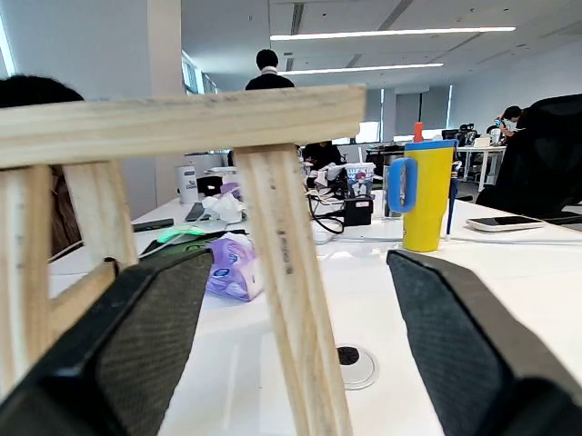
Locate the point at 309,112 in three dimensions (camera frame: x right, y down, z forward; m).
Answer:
(0.006, -0.060, 0.131)

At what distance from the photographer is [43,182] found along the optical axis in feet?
0.446

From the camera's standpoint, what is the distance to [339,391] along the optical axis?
6.08 inches

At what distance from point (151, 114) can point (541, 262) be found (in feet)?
1.996

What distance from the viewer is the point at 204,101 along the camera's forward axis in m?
0.122

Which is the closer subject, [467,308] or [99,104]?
[467,308]

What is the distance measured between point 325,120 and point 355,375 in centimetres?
23.1

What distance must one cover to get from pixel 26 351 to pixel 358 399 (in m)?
0.231

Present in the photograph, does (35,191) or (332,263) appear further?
(332,263)

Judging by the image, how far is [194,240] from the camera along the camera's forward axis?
71.3 centimetres

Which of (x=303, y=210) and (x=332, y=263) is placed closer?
(x=303, y=210)

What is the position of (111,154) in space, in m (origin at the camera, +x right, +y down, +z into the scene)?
(-0.083, -0.037, 0.124)

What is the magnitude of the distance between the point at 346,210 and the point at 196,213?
568 millimetres

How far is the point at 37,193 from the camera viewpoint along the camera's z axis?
0.438 feet

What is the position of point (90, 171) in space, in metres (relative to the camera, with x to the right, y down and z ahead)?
(-0.165, -0.053, 0.221)

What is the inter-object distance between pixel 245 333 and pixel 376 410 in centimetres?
16.9

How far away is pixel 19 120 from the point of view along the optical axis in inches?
4.54

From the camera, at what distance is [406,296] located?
85 millimetres

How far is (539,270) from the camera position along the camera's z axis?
44.5 cm

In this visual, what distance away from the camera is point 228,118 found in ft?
0.413

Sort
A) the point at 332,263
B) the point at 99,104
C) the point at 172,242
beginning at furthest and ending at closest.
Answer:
1. the point at 172,242
2. the point at 332,263
3. the point at 99,104

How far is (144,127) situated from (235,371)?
0.241 meters

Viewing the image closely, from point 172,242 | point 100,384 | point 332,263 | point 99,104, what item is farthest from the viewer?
point 172,242
